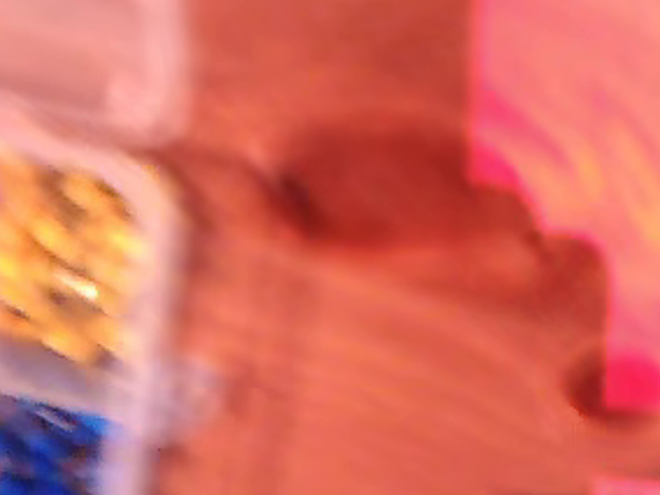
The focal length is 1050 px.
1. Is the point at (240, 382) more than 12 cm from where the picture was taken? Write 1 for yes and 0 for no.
1
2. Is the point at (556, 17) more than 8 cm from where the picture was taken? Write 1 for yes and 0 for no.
1
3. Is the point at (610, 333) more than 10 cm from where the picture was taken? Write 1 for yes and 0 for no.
1
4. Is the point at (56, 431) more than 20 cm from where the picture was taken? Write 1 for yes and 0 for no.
0
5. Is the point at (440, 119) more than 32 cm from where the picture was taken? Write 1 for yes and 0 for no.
0
